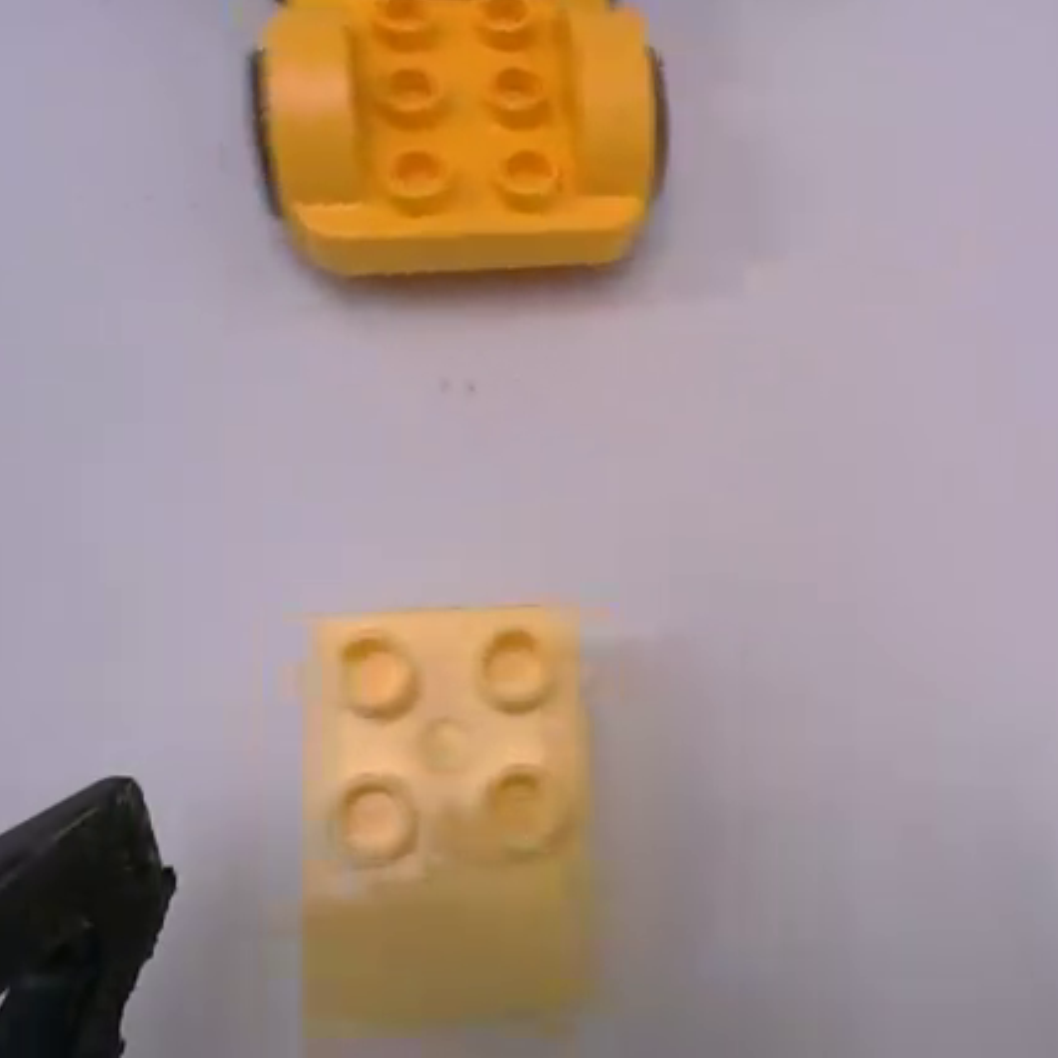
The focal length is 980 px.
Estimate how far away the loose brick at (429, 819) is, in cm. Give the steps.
Actual span ≈ 3.1 cm
Endpoints: (306, 823), (589, 816)
Span in pixels = √((589 - 306)² + (823 - 816)²) = 283 px
Depth = focal length × actual span / span in pixels = 980 × 3.1 / 283 = 10.7 cm
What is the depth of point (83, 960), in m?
0.084
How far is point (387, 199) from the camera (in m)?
0.139
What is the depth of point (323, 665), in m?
0.108
